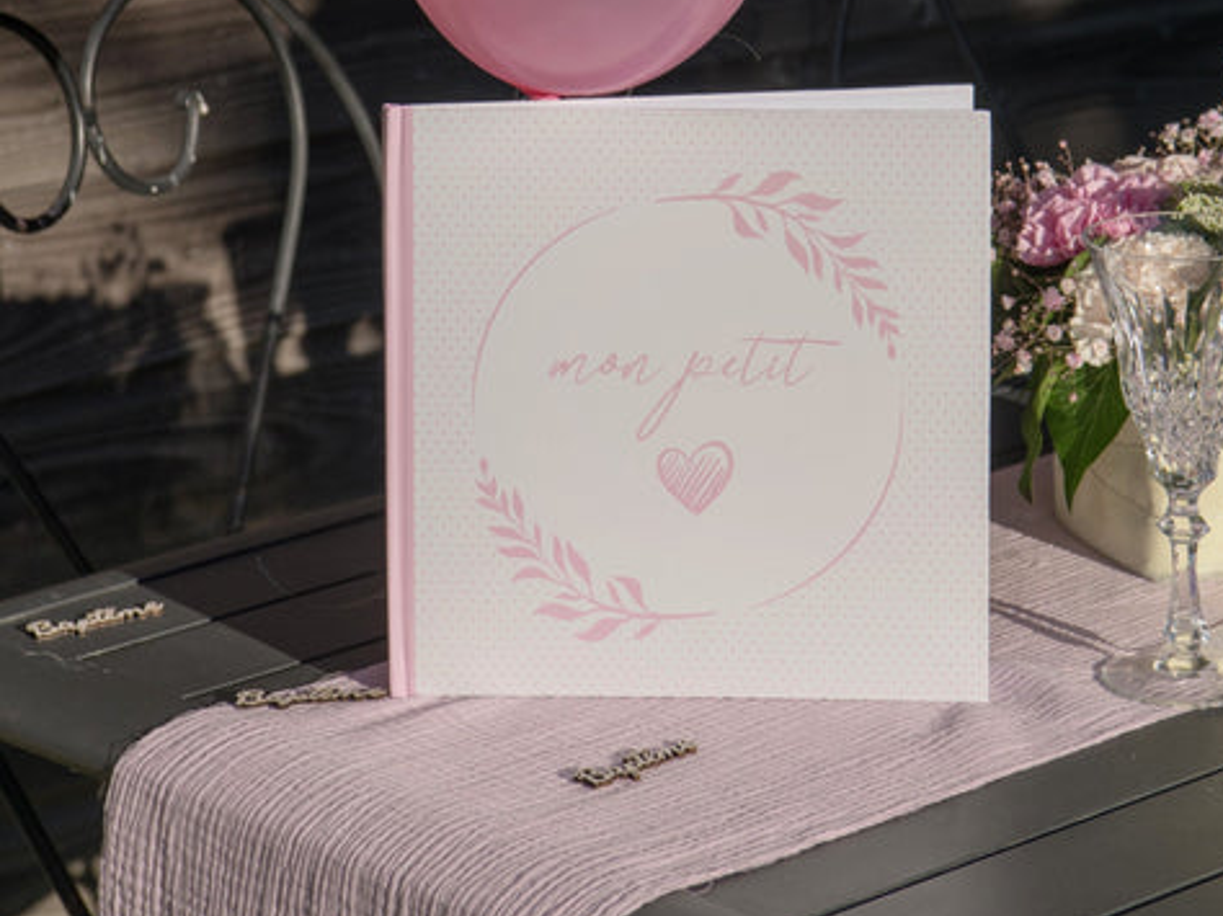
The z-distance from the camera to the crystal goblet is 5.1 feet.
The real-world distance between the guestbook cover at (690, 396) and the crystal goblet at (1185, 411) is approximately 0.6 feet.
From the viewpoint of this photo, the guestbook cover is 5.1 feet away.
Along the camera's viewing axis, point (439, 599) is 5.1 feet out.
Seen from the camera, point (651, 504) lies at a depth of 5.1 feet.
Judging by eye, point (548, 455) is 5.1 feet from the camera.
The camera sees point (633, 659) at a depth of 5.1 feet.
